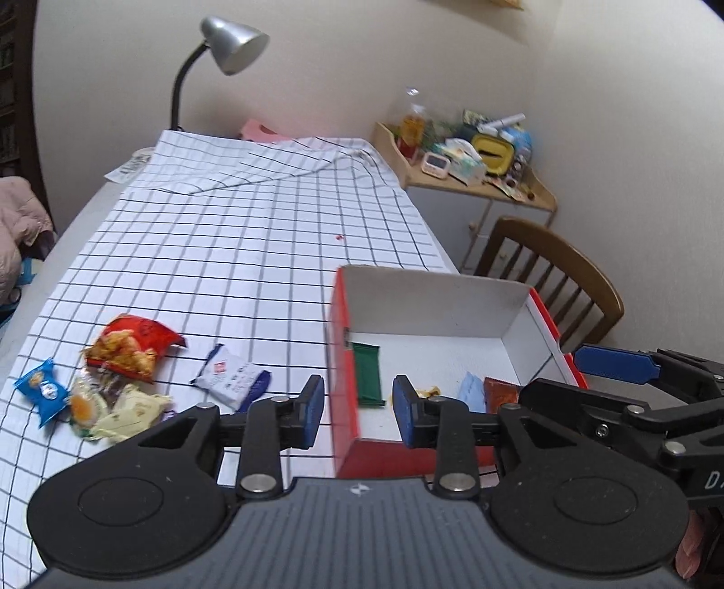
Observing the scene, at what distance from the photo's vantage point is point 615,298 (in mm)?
688

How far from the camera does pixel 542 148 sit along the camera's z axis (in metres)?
1.040

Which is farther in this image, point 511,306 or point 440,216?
point 440,216

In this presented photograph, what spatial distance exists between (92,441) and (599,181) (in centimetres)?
130.3

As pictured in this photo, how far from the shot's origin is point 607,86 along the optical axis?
691 mm

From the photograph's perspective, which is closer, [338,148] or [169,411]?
[169,411]

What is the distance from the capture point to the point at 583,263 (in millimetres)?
766

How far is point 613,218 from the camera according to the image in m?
0.788

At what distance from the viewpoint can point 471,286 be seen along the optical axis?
1.395 ft

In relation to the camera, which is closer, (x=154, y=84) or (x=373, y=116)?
(x=154, y=84)

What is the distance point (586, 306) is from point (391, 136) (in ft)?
2.437

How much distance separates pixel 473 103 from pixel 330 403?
115.0 cm

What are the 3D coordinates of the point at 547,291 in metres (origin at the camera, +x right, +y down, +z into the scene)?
(0.579, -0.033, 0.926)

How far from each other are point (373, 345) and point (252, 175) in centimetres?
55.8

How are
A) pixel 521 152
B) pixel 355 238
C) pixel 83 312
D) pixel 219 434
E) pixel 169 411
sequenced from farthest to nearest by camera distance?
1. pixel 521 152
2. pixel 355 238
3. pixel 83 312
4. pixel 169 411
5. pixel 219 434

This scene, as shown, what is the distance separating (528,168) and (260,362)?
117.4cm

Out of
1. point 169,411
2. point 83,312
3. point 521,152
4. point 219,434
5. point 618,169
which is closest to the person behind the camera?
point 219,434

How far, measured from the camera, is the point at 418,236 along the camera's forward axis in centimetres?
68.5

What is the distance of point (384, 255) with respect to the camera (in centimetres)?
61.0

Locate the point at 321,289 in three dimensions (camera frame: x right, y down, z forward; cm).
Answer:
(-5.7, -1.9, 50.9)

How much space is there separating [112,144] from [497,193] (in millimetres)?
1285

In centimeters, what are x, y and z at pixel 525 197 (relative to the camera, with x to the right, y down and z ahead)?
(56.1, -35.2, 100.8)

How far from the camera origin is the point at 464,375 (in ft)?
1.436
